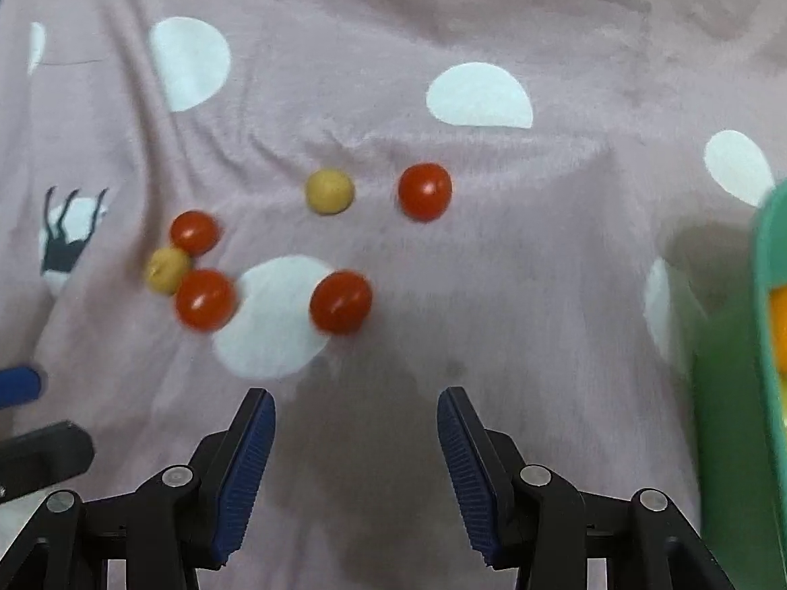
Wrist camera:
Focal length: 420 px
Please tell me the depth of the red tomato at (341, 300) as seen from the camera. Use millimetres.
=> It's about 174 mm away.
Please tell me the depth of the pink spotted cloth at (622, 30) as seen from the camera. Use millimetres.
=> It's about 191 mm away.
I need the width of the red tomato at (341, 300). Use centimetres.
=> About 2.6 cm across.
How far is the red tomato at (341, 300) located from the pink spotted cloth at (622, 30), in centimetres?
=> roughly 25.0 cm
